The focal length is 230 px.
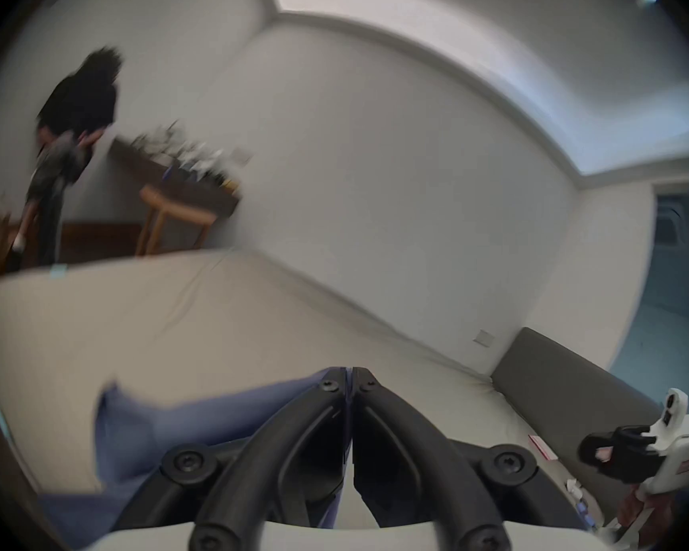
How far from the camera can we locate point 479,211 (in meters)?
1.315

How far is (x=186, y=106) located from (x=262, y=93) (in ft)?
2.315

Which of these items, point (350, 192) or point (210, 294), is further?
point (350, 192)

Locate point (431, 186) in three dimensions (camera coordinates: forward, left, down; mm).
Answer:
(1314, -559, -571)

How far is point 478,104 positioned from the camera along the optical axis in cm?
118.5

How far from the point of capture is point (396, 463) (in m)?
0.055

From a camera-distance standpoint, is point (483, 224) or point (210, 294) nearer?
point (210, 294)

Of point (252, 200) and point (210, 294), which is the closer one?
point (210, 294)

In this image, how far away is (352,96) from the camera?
1.249 m

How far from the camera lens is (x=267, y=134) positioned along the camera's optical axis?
1323mm

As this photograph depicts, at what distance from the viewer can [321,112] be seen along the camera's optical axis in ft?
4.201

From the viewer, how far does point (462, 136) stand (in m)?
1.244

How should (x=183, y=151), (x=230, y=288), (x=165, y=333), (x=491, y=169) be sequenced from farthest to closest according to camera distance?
(x=491, y=169) > (x=183, y=151) > (x=230, y=288) > (x=165, y=333)

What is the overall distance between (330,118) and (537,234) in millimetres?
1742

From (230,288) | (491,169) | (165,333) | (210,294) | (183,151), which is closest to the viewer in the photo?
(165,333)

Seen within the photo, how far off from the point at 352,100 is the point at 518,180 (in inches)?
52.69

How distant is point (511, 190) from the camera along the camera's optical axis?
4.173 feet

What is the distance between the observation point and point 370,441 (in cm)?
7.3

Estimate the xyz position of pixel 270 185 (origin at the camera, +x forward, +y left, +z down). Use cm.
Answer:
(137.3, 49.0, -59.3)

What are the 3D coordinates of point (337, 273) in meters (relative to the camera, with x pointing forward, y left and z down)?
(1.421, 0.043, -0.015)

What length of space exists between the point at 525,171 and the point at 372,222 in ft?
4.260

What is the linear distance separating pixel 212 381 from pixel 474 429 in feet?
2.971

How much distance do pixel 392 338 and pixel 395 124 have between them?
137.0 centimetres
